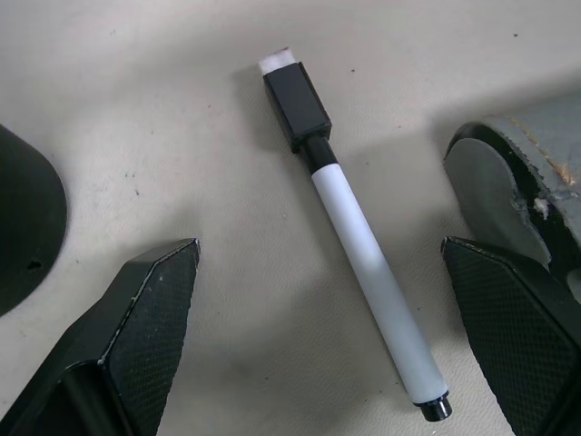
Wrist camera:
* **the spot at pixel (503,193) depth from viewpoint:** 0.09 meters
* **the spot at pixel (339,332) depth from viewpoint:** 0.10 meters
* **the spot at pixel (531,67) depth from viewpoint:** 0.12 meters
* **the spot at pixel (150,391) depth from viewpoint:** 0.07 meters
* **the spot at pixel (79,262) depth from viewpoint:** 0.10 meters
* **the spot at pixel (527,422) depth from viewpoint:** 0.07 meters
